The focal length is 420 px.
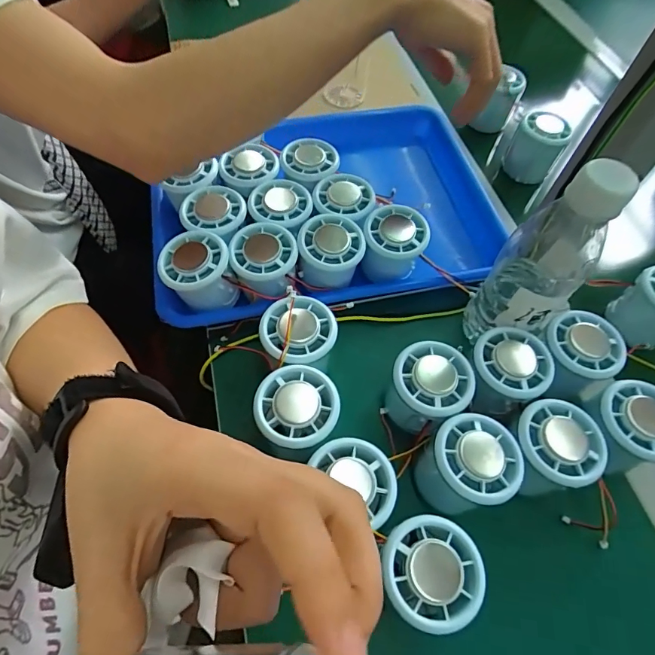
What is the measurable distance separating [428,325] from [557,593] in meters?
0.220

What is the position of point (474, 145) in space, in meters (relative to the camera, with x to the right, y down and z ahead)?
(0.196, -0.242, 0.566)

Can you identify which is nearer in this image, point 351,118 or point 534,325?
point 534,325

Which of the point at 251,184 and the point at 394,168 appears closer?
the point at 251,184

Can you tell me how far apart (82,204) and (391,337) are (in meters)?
0.491

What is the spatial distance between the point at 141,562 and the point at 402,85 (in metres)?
0.595

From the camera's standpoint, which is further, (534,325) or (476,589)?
(534,325)

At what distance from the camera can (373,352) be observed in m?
0.359

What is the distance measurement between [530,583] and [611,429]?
124mm

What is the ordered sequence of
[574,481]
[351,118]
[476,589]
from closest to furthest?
[476,589]
[574,481]
[351,118]

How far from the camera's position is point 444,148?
0.487 meters

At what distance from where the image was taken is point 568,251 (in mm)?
324

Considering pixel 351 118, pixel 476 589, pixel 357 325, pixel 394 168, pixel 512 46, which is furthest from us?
pixel 512 46

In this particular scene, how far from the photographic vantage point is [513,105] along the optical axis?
50.9cm

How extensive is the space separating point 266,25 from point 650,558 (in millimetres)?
446

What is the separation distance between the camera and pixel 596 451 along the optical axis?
0.281 m

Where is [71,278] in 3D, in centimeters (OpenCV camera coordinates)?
(-19.4, -3.7, 32.1)

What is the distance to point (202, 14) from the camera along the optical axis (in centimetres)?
70.5

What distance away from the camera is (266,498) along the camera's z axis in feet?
0.388

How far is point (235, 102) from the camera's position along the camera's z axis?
29.4 centimetres

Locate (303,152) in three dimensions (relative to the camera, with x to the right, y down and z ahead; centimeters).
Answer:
(-2.3, -17.0, 41.3)

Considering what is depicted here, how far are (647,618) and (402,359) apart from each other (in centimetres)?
23.5

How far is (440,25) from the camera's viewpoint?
311mm
